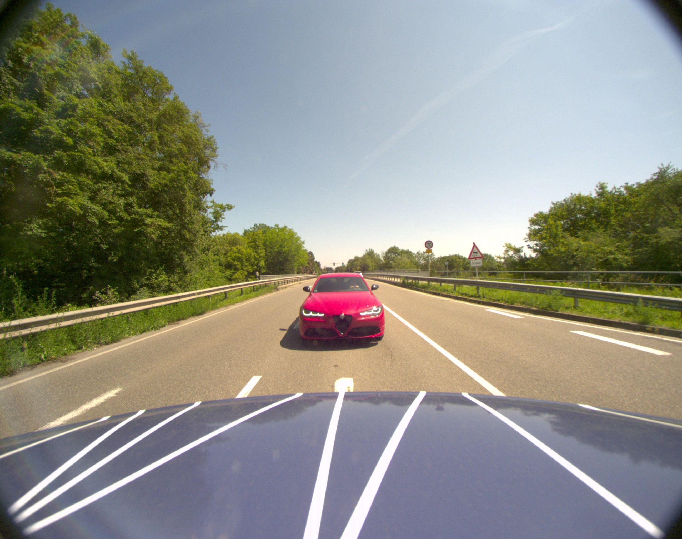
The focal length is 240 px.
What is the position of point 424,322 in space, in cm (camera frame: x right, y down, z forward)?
(249, 151, 726)

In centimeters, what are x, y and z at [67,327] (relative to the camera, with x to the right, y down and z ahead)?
(-571, 114, 498)

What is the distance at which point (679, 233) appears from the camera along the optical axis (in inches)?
551

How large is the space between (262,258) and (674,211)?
58.7 meters

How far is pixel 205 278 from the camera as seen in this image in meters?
14.8

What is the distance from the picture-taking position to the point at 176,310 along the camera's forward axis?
7.83m

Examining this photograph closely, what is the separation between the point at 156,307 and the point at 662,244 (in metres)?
25.4

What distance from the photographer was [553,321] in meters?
7.01

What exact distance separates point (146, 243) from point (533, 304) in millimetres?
15425

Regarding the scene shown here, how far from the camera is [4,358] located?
12.6 feet

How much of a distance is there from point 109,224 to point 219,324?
5.87 metres

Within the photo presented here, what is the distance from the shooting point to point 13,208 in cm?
661

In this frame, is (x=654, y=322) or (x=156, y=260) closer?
(x=654, y=322)

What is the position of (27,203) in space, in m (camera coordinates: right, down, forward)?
(-9.31, -2.02, 7.08)

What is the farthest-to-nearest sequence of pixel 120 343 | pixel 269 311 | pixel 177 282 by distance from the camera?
pixel 177 282 > pixel 269 311 > pixel 120 343

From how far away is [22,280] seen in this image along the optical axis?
33.6 ft

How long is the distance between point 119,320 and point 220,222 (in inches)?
753

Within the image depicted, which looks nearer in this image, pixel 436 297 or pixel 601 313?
pixel 601 313

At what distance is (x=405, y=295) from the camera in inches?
566

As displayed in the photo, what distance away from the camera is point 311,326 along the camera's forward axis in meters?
4.59

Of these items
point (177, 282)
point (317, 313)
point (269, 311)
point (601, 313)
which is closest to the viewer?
point (317, 313)

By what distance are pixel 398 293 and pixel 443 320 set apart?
332 inches

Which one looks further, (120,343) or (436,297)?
(436,297)
